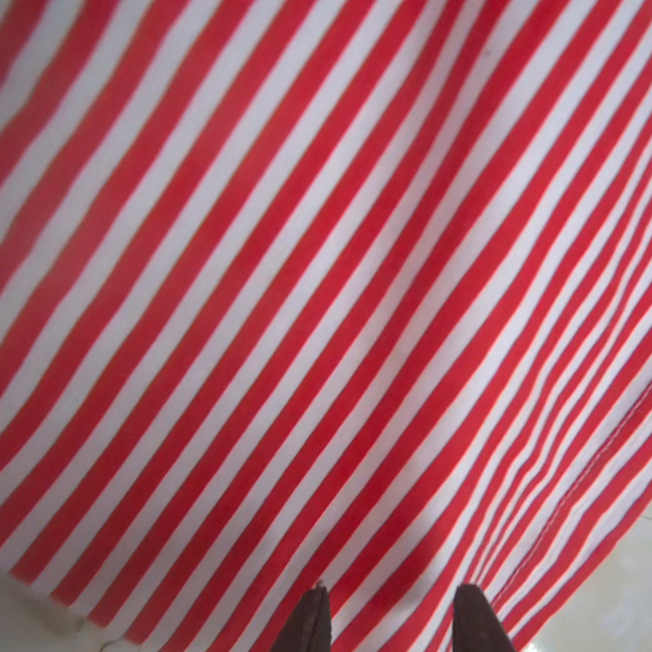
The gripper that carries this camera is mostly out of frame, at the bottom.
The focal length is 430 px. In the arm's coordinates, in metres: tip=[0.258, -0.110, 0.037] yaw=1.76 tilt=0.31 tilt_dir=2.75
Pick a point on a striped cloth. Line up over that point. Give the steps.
Striped cloth: pixel (298, 268)
Where the gripper would land: (363, 555)
Gap right in the image ~ -0.015 m
Gap up in the image ~ 0.071 m
Image right, in the arm's axes = (cos(yaw), sin(yaw)) = (cos(1.76), sin(1.76)) = (-0.188, 0.982)
Image up, in the arm's axes = (-sin(yaw), cos(yaw)) = (-0.982, -0.188)
Move = gap right * image right + gap up * image up = -0.015 * (-0.188, 0.982) + 0.071 * (-0.982, -0.188) = (-0.067, -0.028) m
Goal = tip + move = (0.258, -0.110) + (-0.067, -0.028) = (0.191, -0.138) m
Length of the move = sqrt((-0.067)**2 + (-0.028)**2) = 0.073 m
Lined up already (within 0.02 m)? 0.073 >= 0.02, so no
